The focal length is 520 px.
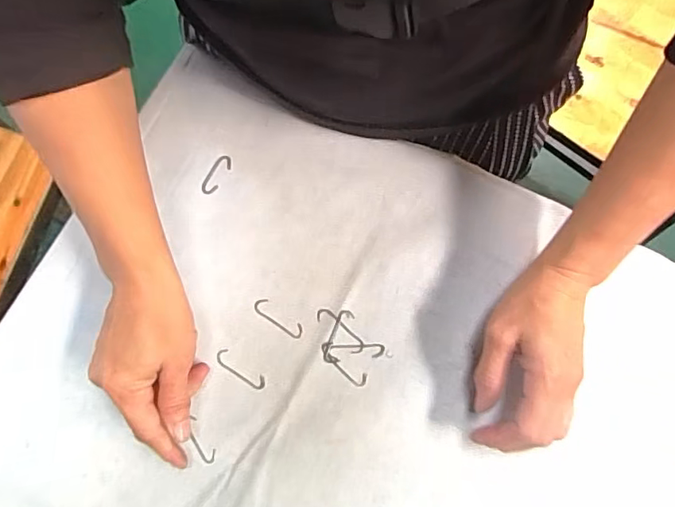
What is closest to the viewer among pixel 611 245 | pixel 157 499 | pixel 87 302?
pixel 611 245

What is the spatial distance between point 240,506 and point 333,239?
0.688 ft

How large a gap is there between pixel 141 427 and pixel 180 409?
2.6 centimetres

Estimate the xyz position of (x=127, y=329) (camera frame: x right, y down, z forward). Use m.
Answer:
(-0.132, 0.049, 0.337)

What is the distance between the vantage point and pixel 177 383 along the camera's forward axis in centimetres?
35.4

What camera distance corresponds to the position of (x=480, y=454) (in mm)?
362

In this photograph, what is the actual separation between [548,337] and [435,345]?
9.5cm

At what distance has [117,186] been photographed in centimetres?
32.3

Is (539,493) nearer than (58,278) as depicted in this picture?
Yes

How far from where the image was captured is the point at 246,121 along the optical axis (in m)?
0.447

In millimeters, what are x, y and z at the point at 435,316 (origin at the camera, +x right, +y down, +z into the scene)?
(76, 49, 390)

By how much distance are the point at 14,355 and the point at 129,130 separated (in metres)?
0.216

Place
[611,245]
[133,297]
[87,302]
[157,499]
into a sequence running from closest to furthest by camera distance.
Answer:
[611,245] < [133,297] < [157,499] < [87,302]

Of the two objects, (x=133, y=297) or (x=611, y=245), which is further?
(x=133, y=297)

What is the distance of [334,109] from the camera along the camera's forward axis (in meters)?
0.388

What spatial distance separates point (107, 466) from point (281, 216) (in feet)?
0.746

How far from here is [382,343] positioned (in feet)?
1.275

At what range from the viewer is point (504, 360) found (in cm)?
32.6

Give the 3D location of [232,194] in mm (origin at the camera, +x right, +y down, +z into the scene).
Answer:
(-84, -47, 436)

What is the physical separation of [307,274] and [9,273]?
41.4 cm

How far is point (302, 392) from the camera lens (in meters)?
0.384

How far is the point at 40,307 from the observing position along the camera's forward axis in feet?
1.399

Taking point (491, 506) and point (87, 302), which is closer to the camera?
point (491, 506)
